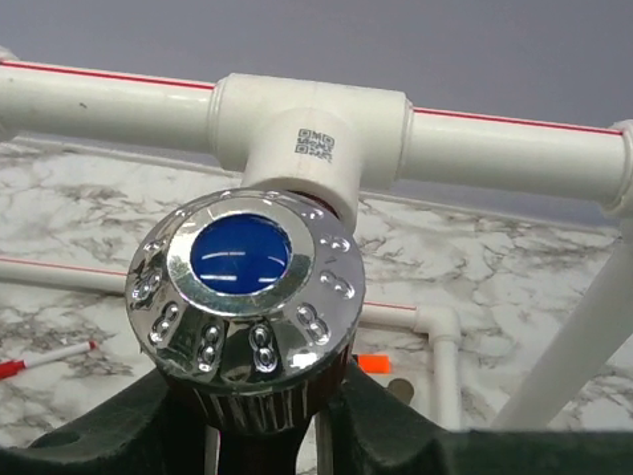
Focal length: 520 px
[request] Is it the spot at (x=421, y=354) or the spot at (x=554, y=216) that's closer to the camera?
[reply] The spot at (x=421, y=354).
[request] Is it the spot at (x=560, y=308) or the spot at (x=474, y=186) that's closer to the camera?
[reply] The spot at (x=474, y=186).
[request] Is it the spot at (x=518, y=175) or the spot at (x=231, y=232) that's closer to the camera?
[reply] The spot at (x=231, y=232).
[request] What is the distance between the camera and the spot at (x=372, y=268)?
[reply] 64.2 centimetres.
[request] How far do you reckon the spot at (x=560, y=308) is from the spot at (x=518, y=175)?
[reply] 51.1 centimetres.
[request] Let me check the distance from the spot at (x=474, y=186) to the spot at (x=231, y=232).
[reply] 11.0 centimetres.
